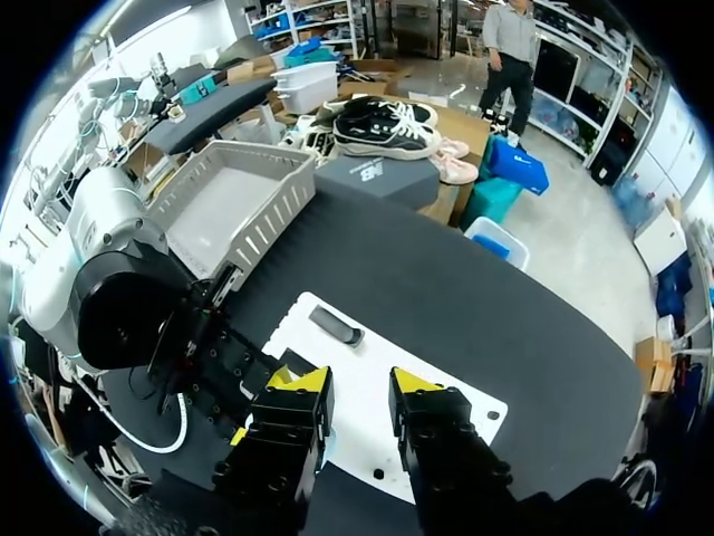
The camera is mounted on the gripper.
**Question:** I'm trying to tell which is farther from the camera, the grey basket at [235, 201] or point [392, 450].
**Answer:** The grey basket at [235, 201].

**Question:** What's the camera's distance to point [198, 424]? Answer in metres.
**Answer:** 0.231 metres.

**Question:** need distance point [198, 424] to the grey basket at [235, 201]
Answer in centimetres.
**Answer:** 40.7 centimetres.

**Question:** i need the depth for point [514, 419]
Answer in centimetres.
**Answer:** 20.9 centimetres.

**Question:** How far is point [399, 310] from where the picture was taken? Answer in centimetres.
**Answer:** 28.6 centimetres.

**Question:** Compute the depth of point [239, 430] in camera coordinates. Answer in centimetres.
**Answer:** 10.7 centimetres.

